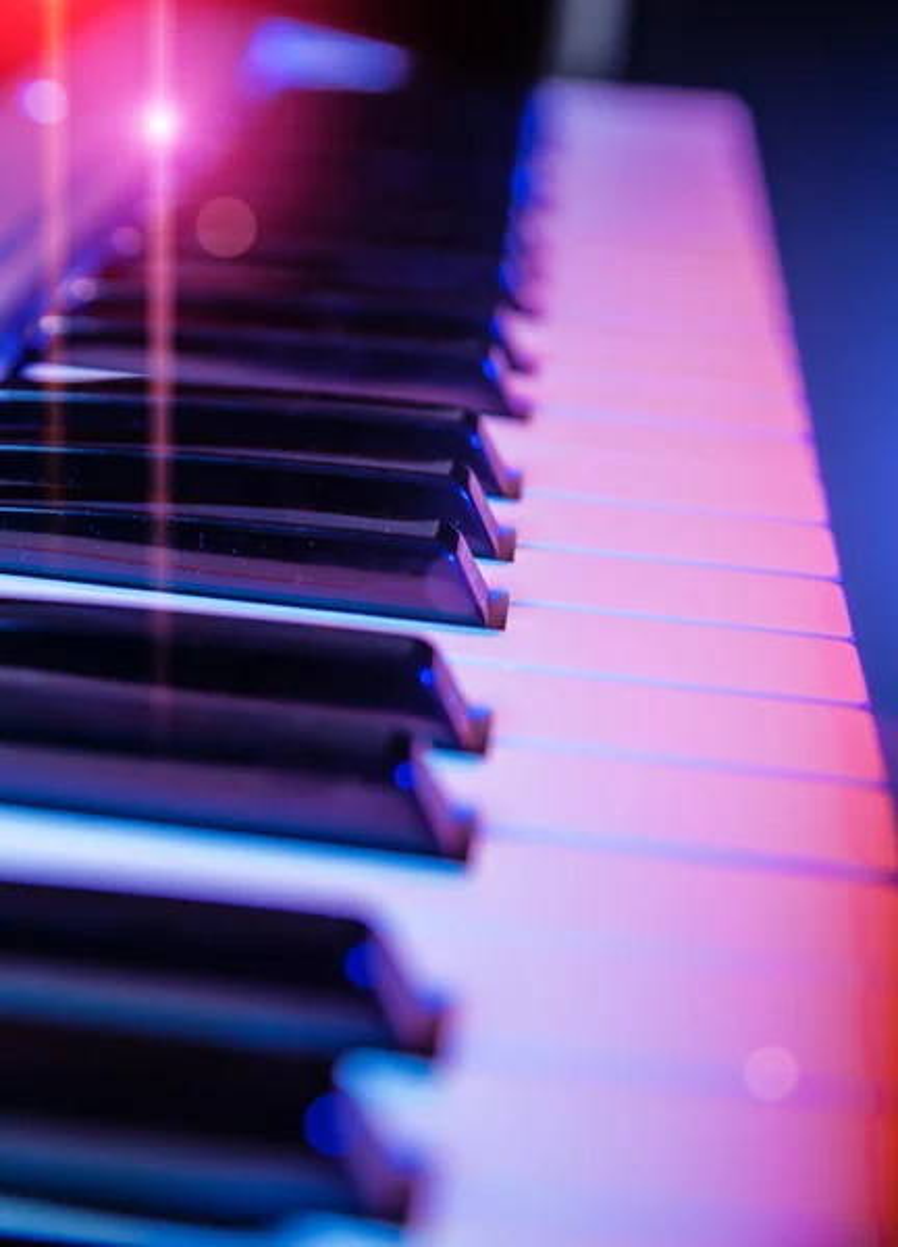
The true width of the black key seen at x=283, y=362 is 10 mm.
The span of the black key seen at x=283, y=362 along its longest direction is 90 mm.
